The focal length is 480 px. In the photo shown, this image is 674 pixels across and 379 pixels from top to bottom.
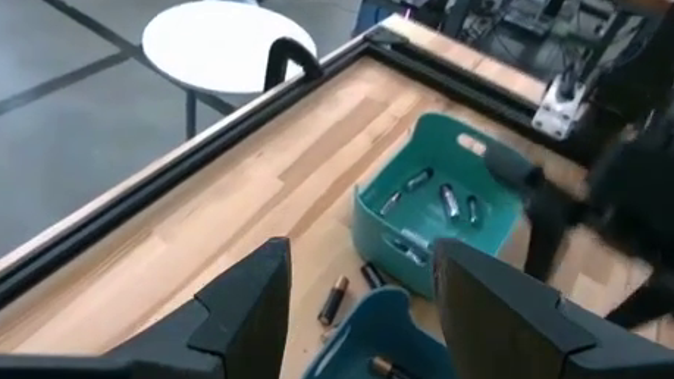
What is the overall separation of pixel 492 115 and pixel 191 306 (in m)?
0.725

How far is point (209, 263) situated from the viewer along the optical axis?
463 mm

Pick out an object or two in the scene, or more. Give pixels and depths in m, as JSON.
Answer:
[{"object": "green bin", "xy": [428, 203], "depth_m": 0.579}]

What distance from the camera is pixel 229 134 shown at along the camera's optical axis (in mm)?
577

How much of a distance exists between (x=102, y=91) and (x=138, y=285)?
1.779 metres

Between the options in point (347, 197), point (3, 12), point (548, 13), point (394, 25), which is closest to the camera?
point (347, 197)

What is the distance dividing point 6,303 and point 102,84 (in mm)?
1816

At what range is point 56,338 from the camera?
1.261ft

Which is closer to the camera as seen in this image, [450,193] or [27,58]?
[450,193]

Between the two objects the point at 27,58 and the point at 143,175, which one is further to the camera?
the point at 27,58

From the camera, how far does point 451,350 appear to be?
0.316 feet

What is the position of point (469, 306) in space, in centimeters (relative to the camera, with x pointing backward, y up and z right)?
(-8.7, -2.1, 2.4)

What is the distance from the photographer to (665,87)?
574mm

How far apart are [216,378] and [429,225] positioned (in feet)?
1.696

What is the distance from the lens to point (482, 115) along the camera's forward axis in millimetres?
740

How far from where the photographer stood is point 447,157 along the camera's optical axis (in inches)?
23.29

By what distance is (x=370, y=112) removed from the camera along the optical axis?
68.8 cm

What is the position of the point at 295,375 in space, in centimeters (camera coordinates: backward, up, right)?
(-40.6, -15.7, -3.5)
